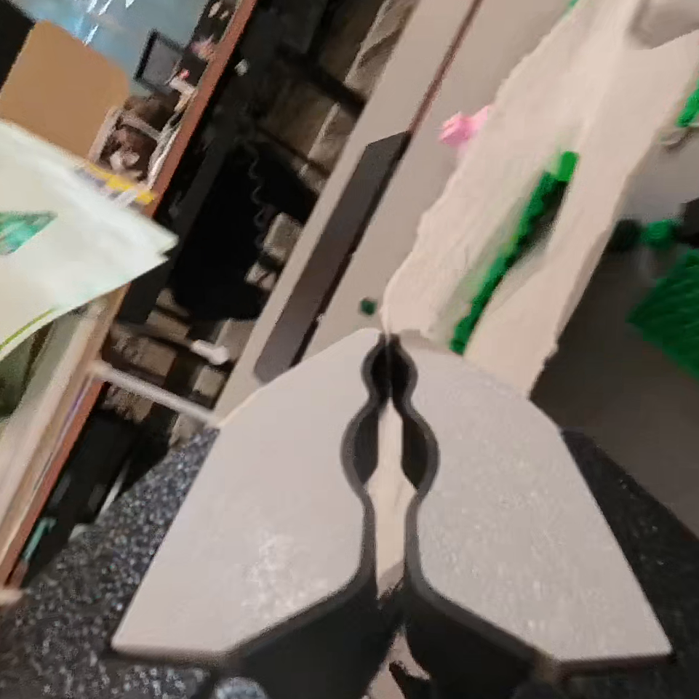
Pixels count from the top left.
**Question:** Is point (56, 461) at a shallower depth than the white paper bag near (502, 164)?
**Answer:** no

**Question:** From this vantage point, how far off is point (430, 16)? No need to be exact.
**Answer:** 59 cm

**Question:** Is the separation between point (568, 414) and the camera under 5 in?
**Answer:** no

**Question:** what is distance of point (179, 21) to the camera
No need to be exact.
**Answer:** 369 cm

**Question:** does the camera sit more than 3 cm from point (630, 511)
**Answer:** yes

